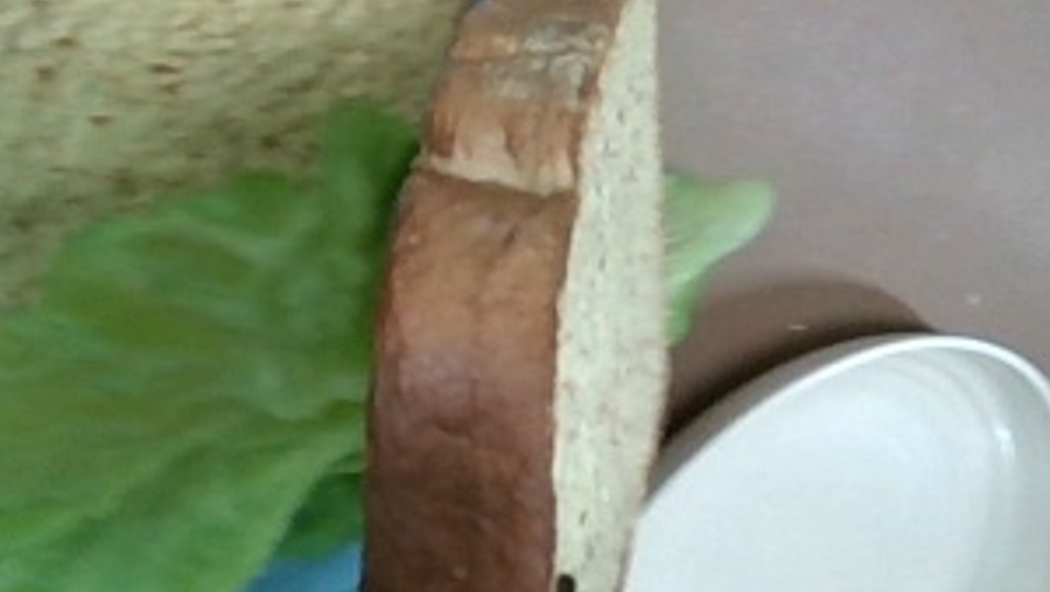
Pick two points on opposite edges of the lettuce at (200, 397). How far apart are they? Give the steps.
True span ≈ 5.9 cm
Endpoints: (111, 218), (278, 554)
Span in the image = √((278 − 111)² + (554 − 218)²) = 375 px
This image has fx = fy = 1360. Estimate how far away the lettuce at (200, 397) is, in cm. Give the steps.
Distance from the camera = focal length × true span / span in the image = 1360 × 5.9 / 375 = 21.4 cm
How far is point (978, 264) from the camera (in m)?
0.405
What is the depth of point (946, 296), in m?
0.403
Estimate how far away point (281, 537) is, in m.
0.220
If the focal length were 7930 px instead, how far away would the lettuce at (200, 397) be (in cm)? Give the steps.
Distance from the camera = focal length × true span / span in the image = 7930 × 5.9 / 375 = 124.8 cm
